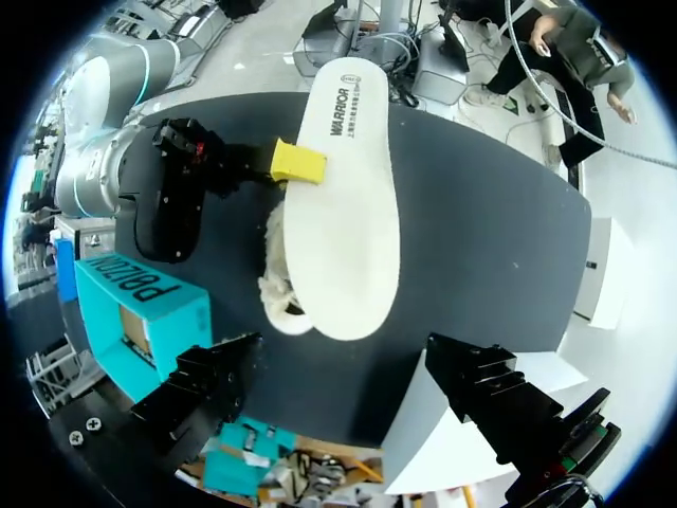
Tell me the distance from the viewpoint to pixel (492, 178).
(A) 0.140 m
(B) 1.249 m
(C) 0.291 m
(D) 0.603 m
C
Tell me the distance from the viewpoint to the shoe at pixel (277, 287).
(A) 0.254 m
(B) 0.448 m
A
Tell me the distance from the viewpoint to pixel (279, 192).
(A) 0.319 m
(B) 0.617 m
A
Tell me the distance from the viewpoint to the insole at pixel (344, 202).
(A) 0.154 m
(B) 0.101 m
A
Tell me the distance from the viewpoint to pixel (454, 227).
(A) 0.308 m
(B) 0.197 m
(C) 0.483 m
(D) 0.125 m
A
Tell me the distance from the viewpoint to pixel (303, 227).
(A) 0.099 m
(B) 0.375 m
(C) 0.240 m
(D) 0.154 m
D
